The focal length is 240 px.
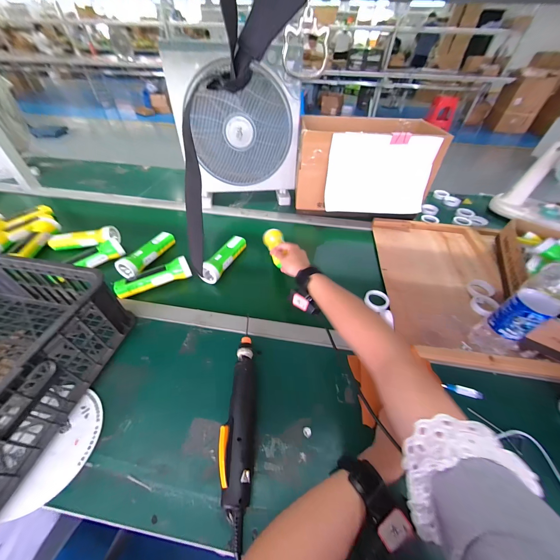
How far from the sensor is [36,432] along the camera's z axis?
1.206ft

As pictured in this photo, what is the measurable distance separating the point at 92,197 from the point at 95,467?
3.153ft

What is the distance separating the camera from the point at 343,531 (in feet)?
0.94

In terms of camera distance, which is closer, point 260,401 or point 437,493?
point 437,493

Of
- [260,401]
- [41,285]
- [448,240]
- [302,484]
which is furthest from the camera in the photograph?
[448,240]

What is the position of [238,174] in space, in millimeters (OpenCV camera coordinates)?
(-143, -368, 823)

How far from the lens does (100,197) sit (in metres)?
0.94

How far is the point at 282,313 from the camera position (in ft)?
2.04

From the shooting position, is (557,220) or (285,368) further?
(557,220)

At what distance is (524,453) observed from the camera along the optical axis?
380 mm

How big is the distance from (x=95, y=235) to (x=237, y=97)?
1.863ft

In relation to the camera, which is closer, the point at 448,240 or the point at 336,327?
the point at 336,327

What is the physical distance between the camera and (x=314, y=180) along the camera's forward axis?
730 millimetres

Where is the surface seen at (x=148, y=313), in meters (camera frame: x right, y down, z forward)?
(-0.294, 0.075, 0.531)

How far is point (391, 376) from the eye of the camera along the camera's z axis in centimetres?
29.9

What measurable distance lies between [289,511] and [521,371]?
1.610ft

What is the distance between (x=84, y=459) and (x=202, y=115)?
2.748 feet

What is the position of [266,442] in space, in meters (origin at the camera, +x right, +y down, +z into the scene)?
(-0.021, 0.254, 0.370)

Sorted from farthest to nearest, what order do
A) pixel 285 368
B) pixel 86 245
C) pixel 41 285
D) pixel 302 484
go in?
pixel 86 245
pixel 41 285
pixel 285 368
pixel 302 484

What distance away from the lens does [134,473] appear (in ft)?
1.13

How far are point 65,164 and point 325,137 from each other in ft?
4.31

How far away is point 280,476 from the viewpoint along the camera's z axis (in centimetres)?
34.3

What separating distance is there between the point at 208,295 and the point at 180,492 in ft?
1.25
